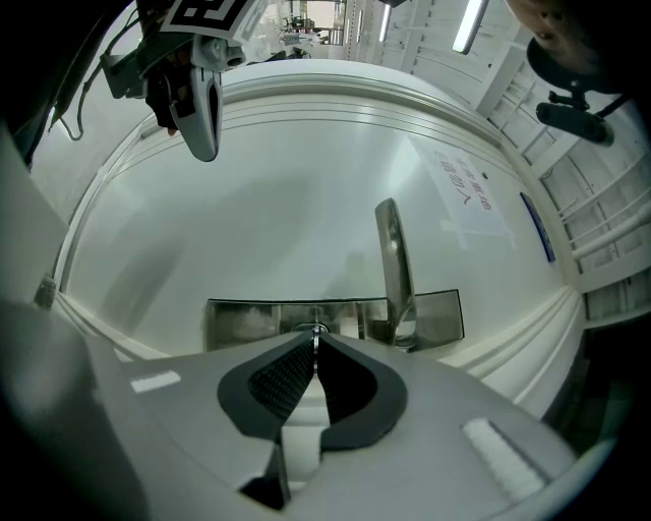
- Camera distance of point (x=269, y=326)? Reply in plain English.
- Point (x=269, y=326) is at a depth of 154 millimeters.
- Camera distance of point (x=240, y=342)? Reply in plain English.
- Point (x=240, y=342) is at a depth of 147 millimeters.
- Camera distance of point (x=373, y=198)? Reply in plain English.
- Point (x=373, y=198) is at a depth of 227 millimeters.
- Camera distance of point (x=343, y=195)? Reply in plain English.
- Point (x=343, y=195) is at a depth of 226 millimeters.
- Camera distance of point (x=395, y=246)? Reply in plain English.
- Point (x=395, y=246) is at a depth of 123 millimeters.
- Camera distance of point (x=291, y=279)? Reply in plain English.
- Point (x=291, y=279) is at a depth of 178 millimeters.
